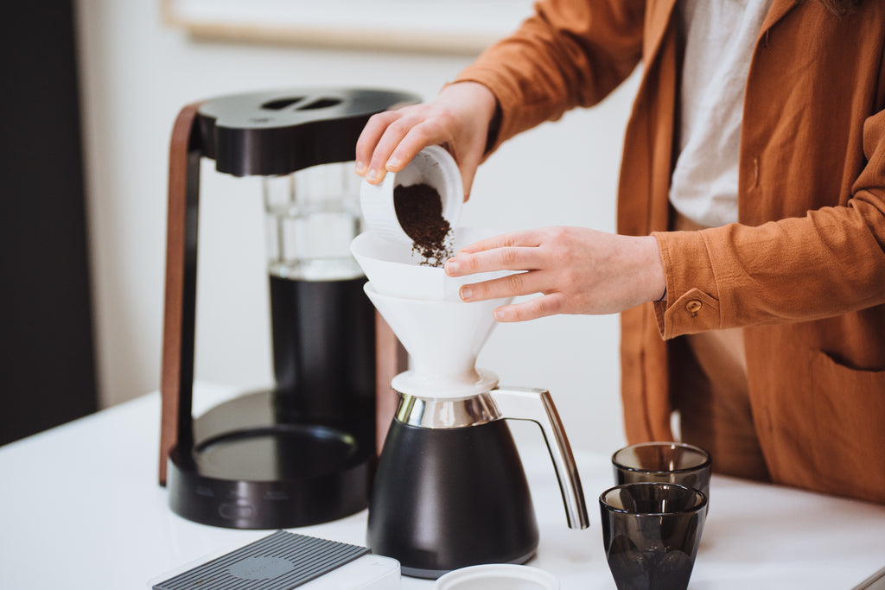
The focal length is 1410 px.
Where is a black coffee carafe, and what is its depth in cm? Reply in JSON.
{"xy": [457, 444], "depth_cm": 102.4}
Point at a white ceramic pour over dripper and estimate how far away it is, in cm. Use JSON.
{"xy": [430, 316], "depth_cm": 101.5}
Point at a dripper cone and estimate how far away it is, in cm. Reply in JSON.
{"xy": [409, 268], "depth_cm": 99.9}
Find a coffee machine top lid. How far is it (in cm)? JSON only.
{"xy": [289, 126], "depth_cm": 114.0}
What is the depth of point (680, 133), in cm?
128.4
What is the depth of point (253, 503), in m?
1.142
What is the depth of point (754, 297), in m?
1.062
